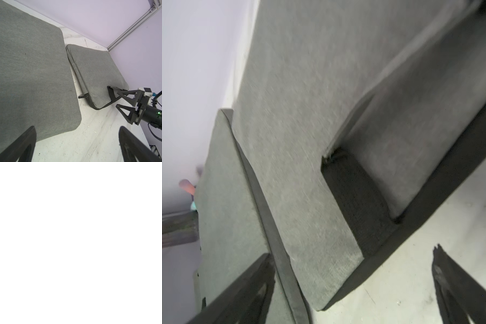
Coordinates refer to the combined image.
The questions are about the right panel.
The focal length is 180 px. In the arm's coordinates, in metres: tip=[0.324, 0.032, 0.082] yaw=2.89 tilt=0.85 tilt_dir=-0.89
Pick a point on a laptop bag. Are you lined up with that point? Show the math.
Laptop bag: at (291, 112)
Spot straight below the gripper: (376, 249)
Gap right in the image ≈ -0.098 m
Gap up in the image ≈ 0.093 m
Image right, in the arm's axes = (cos(yaw), sin(yaw)) = (cos(2.89), sin(2.89)) = (-0.969, 0.249)
Image up, in the arm's axes = (-sin(yaw), cos(yaw)) = (-0.249, -0.969)
Move = gap right × image right + gap up × image up = -0.098 × (-0.969, 0.249) + 0.093 × (-0.249, -0.969) = (0.072, -0.115) m
Target = tip + move = (0.324, 0.032) + (0.072, -0.115) = (0.396, -0.083) m
Length of the move = √(0.072² + (-0.115)²) = 0.136 m
Lined up (within 0.02 m)? 0.136 ≥ 0.02, so no
